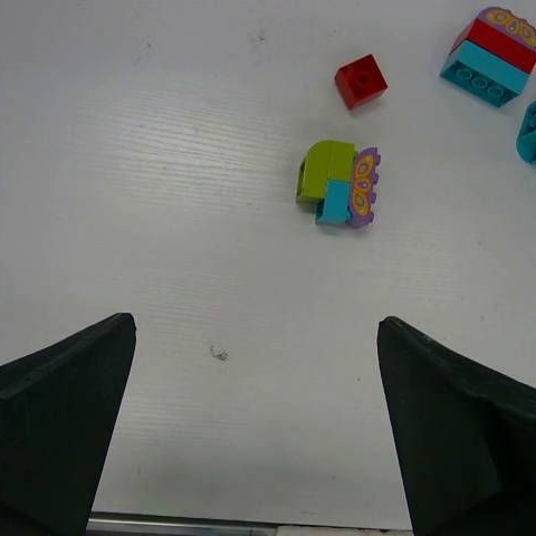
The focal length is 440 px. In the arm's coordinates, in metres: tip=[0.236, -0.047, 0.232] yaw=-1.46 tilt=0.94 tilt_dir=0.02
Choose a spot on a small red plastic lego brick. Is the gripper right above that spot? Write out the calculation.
Small red plastic lego brick: pixel (361, 83)
Spot straight below the gripper: (231, 308)
Error right in the picture ≈ 0.107 m
Error up in the picture ≈ 0.189 m
Picture right, in the arm's axes = (cos(yaw), sin(yaw)) = (cos(-1.46), sin(-1.46)) = (0.111, -0.994)
Picture up, in the arm's axes = (-sin(yaw), cos(yaw)) = (0.994, 0.111)
Move = error right * picture right + error up * picture up = 0.107 * (0.111, -0.994) + 0.189 * (0.994, 0.111) = (0.200, -0.085) m
Goal = tip + move = (0.236, -0.047) + (0.200, -0.085) = (0.436, -0.132) m
Length of the move = sqrt(0.200^2 + (-0.085)^2) = 0.217 m
Lined up (within 0.02 m)? 0.217 >= 0.02, so no
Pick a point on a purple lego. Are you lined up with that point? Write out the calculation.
Purple lego: pixel (364, 179)
Spot straight below the gripper: (231, 308)
Error right in the picture ≈ 0.104 m
Error up in the picture ≈ 0.103 m
Picture right, in the arm's axes = (cos(yaw), sin(yaw)) = (cos(-1.46), sin(-1.46)) = (0.111, -0.994)
Picture up, in the arm's axes = (-sin(yaw), cos(yaw)) = (0.994, 0.111)
Move = error right * picture right + error up * picture up = 0.104 * (0.111, -0.994) + 0.103 * (0.994, 0.111) = (0.114, -0.092) m
Goal = tip + move = (0.236, -0.047) + (0.114, -0.092) = (0.350, -0.139) m
Length of the move = sqrt(0.114^2 + (-0.092)^2) = 0.146 m
Lined up (within 0.02 m)? 0.146 >= 0.02, so no
